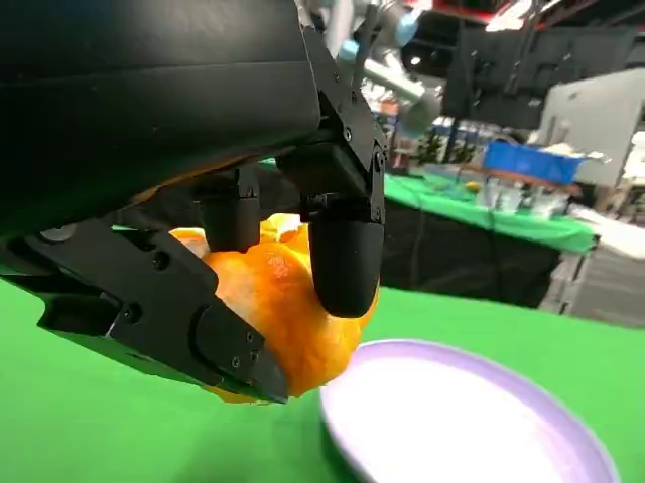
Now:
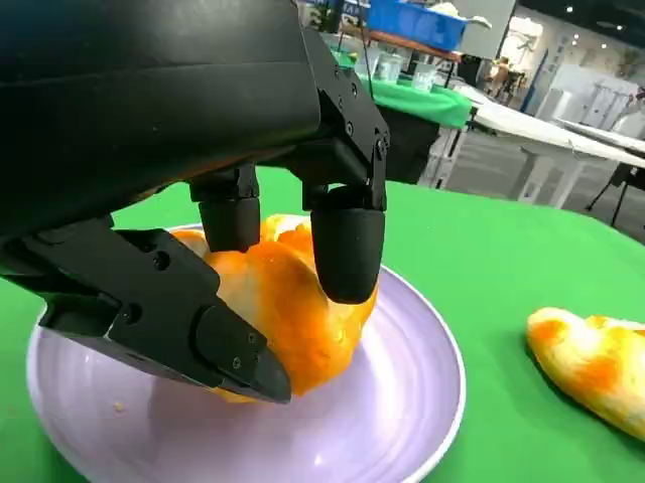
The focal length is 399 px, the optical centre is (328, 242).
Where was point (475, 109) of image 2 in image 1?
[597, 236]
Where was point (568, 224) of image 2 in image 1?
out of view
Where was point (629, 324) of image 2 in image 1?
out of view
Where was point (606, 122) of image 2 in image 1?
out of view
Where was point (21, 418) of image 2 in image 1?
[309, 458]
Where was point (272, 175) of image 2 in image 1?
[418, 300]
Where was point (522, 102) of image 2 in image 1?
out of view
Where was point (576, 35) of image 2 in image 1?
out of view
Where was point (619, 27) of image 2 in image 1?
out of view
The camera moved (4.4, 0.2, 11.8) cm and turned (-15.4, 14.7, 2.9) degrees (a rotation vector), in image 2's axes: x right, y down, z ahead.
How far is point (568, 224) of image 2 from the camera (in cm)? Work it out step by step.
In image 1: out of view, so can't triangulate
Depth ≈ 54.5 cm
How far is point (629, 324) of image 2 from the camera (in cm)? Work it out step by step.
In image 1: out of view, so can't triangulate
Depth ≈ 25.2 cm
